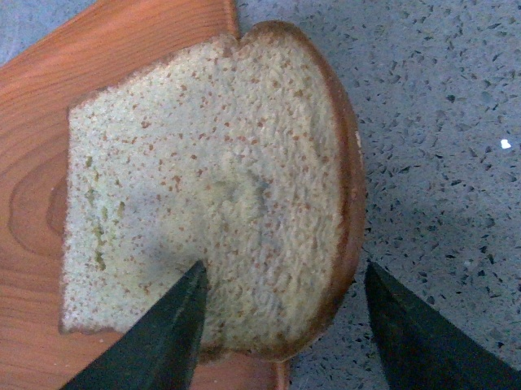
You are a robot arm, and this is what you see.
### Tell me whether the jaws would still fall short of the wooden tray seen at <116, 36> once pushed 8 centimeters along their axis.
yes

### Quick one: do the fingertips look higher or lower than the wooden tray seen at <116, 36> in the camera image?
lower

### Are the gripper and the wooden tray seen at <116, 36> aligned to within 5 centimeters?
no

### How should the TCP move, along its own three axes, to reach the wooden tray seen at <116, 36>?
9.1 centimeters left; 5.8 centimeters up; 13.1 centimeters forward

